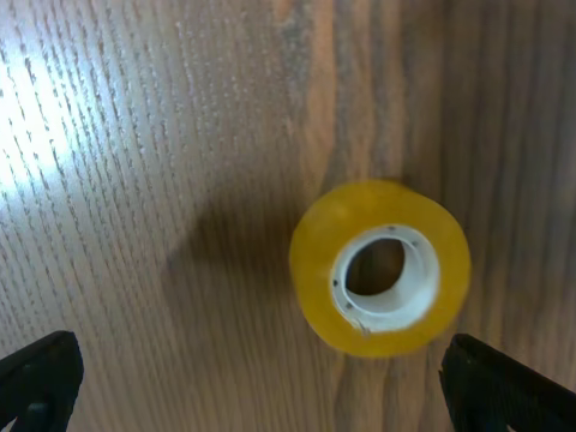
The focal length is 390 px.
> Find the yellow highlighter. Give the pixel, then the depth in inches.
no yellow highlighter in view
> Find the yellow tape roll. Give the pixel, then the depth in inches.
[378, 269], 5.4 inches
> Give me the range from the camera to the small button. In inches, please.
no small button in this image
